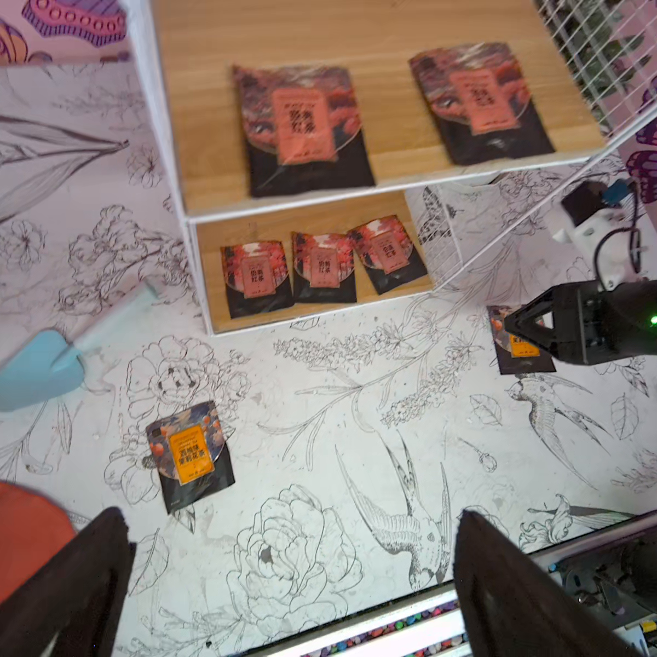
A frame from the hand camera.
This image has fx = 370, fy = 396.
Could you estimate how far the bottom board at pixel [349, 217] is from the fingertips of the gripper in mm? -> 441 mm.
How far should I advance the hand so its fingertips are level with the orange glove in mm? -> 170 mm.
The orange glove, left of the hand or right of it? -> Left.
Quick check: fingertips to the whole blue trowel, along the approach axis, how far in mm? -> 272 mm.
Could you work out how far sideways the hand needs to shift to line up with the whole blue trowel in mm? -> Left by 272 mm.
